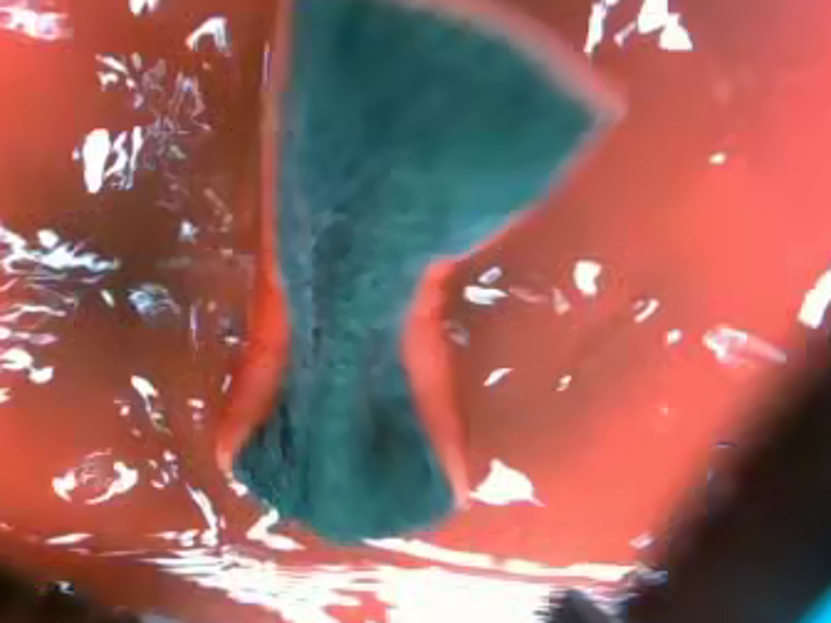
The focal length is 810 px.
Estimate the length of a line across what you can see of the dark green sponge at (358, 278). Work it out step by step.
Actual size ~ 10.0 cm
Edges: (272, 503), (463, 7)
Size in pixels = sqrt((463 - 272)**2 + (503 - 7)**2) = 532 px
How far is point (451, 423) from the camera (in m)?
0.17
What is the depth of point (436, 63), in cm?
13.4
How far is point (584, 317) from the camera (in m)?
0.16
